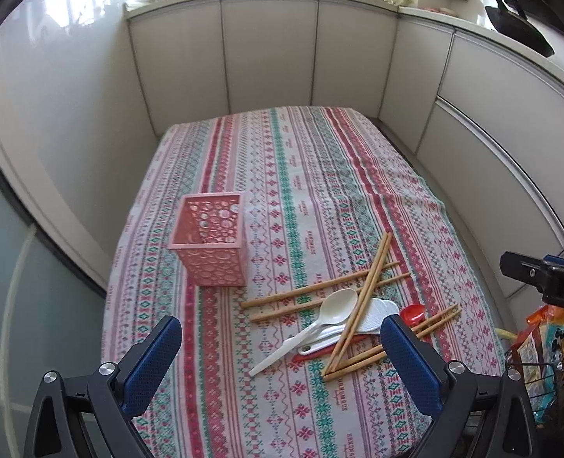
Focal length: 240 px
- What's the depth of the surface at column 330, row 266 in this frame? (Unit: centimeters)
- Roughly 33.2 centimeters
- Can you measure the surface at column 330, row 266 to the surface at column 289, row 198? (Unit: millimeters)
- Roughly 147 millimeters
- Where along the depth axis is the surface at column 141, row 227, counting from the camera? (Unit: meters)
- Roughly 0.366 meters
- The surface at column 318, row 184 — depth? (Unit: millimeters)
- Roughly 445 millimeters
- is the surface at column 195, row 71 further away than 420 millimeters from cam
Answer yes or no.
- Yes
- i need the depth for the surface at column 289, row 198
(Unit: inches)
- Roughly 16.5 inches
